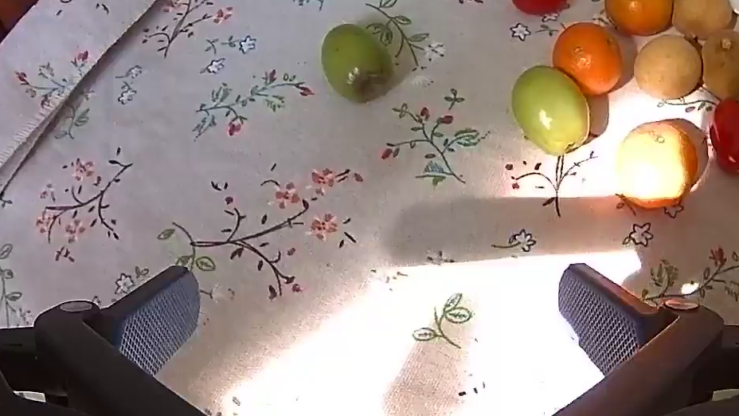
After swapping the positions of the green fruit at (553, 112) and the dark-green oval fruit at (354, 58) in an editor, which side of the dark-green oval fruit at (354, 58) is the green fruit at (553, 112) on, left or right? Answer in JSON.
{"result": "left"}

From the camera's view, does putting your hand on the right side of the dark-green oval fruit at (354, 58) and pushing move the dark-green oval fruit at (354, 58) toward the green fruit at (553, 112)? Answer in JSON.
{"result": "no"}

